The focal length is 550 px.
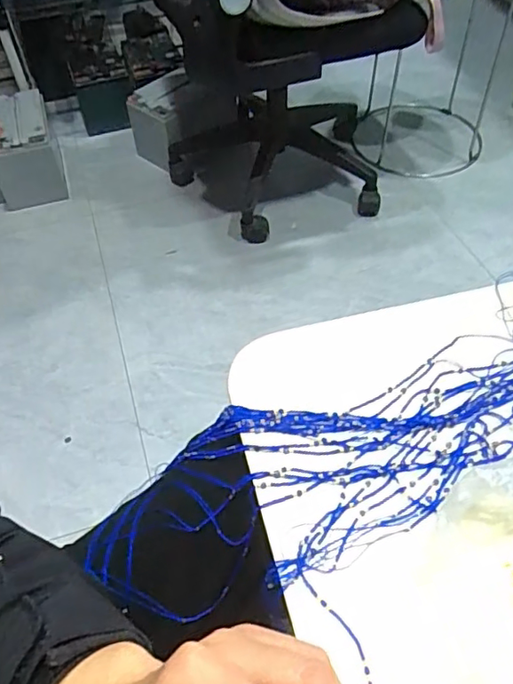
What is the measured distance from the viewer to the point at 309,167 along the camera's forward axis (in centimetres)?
135.5

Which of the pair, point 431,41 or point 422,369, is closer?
point 422,369

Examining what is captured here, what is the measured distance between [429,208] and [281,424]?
1062 millimetres

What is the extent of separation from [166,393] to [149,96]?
77.4cm

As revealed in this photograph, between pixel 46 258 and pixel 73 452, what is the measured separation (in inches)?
20.63

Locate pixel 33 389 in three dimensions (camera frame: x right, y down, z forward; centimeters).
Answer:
(-42.6, 9.0, 103.8)

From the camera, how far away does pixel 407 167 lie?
142.2 cm

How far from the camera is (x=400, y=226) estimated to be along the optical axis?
1280 mm

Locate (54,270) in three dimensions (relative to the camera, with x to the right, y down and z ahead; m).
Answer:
(-0.458, -0.163, 1.226)

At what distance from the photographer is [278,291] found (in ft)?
3.839

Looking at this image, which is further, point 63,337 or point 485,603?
point 63,337

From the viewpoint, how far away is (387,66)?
150.4 cm

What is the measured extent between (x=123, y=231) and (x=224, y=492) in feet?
3.305

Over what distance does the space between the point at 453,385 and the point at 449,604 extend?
0.161 meters

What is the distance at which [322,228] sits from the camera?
4.229 feet

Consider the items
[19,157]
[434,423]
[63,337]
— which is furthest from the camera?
[19,157]

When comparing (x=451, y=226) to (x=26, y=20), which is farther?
(x=26, y=20)

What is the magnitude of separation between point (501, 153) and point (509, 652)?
1.423m

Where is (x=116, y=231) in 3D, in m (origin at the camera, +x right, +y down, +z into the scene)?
(-0.332, -0.263, 1.286)

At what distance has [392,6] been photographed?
1015 millimetres

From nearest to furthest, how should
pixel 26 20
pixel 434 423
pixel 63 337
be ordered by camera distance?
pixel 434 423, pixel 63 337, pixel 26 20

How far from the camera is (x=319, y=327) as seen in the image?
468mm

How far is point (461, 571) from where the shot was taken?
1.142 ft
